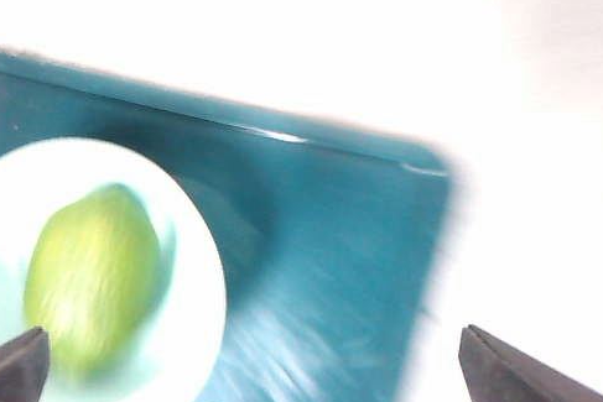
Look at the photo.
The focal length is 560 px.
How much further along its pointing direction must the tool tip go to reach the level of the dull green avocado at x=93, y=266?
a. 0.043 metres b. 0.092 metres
b
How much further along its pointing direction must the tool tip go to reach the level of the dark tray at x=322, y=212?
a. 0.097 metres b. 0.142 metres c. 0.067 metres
b
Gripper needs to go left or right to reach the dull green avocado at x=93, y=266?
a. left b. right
a
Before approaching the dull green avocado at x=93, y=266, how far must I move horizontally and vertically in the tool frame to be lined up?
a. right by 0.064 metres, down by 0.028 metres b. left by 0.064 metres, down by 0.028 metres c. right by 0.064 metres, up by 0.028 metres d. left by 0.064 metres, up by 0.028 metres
b
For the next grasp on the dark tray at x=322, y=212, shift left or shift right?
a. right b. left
a
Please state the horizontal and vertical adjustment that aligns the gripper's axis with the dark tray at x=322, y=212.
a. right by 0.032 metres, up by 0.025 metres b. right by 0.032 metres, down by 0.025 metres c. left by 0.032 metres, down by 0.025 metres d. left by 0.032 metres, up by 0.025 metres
b
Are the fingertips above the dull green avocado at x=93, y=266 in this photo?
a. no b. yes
a
